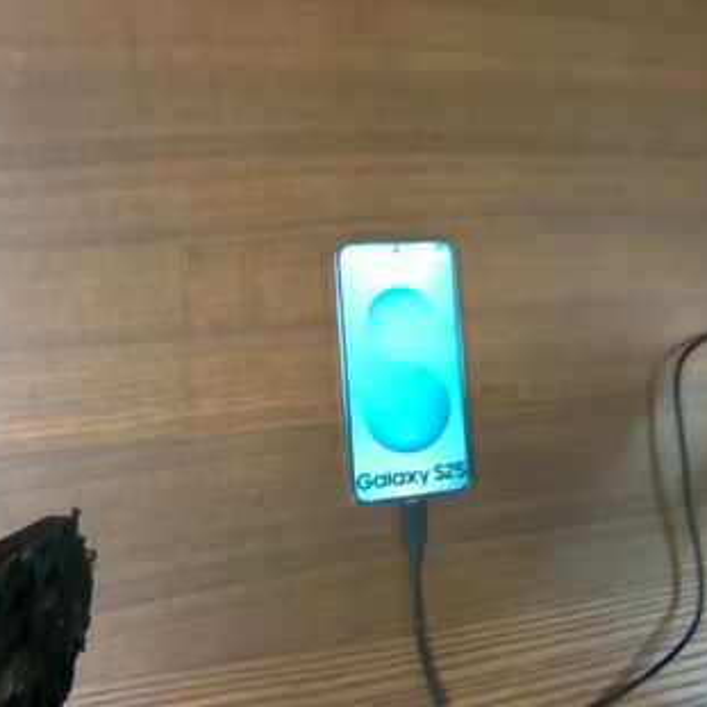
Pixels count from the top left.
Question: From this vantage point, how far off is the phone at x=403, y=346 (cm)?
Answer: 42.4 cm

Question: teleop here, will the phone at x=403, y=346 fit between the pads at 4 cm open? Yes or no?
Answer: no

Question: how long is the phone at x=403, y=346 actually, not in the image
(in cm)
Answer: 14.5 cm

